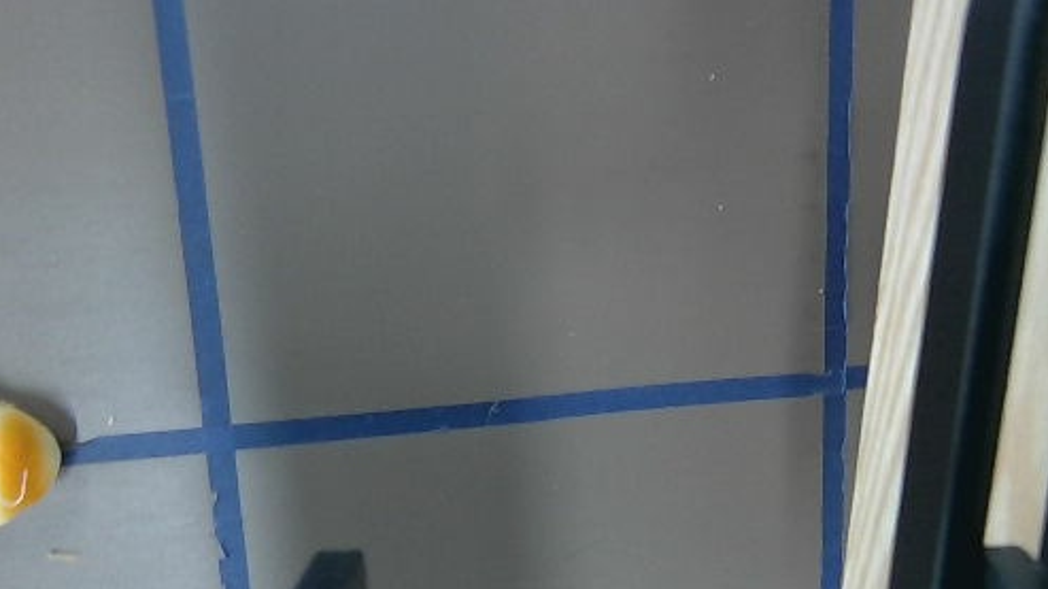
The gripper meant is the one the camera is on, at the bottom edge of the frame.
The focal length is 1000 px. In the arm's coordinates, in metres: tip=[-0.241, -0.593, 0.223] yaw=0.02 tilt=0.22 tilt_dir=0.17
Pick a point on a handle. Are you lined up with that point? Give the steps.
Handle: pixel (970, 466)
Spot straight below the gripper: (508, 338)
Error right in the image ≈ 0.033 m
Error up in the image ≈ 0.024 m (measured parallel to the ground, though from here the point appears below the landing spot)
Image right, in the arm's axes = (cos(yaw), sin(yaw)) = (cos(0.02), sin(0.02)) = (1.000, 0.020)
Image up, in the arm's axes = (-sin(yaw), cos(yaw)) = (-0.020, 1.000)
Move = error right * image right + error up * image up = 0.033 * (1.000, 0.020) + 0.024 * (-0.020, 1.000) = (0.033, 0.025) m
Goal = tip + move = (-0.241, -0.593) + (0.033, 0.025) = (-0.208, -0.568) m
Length of the move = sqrt(0.033^2 + 0.025^2) = 0.041 m
Lined up (within 0.02 m)? 0.041 >= 0.02, so no
